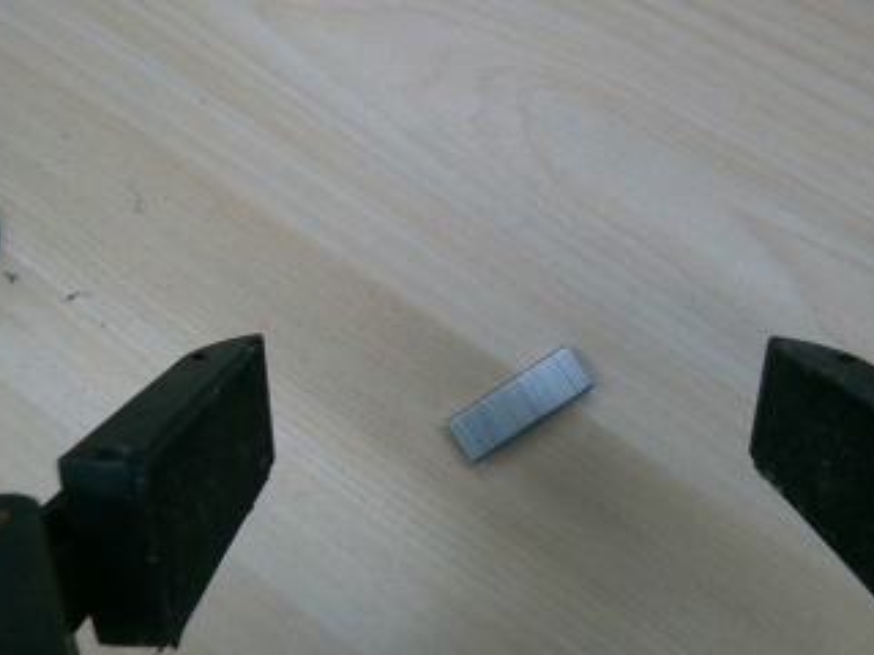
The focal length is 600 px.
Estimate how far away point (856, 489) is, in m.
0.076
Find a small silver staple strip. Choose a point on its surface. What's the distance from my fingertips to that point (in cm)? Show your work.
Where the fingertips would meet: pixel (507, 361), depth: about 11.2 cm
Small silver staple strip: pixel (525, 402), depth: about 14.8 cm
Ahead = object depth - fingertip depth = 14.8 - 11.2 = 3.6 cm
Right of the fingertips: about 0.7 cm
Down from the fingertips: about 1.2 cm
Total distance = sqrt(ahead^2 + right^2 + down^2) = sqrt(3.6^2 + 0.7^2 + 1.2^2) = 3.9 cm
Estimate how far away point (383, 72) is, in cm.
17.4
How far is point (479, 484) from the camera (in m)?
0.152
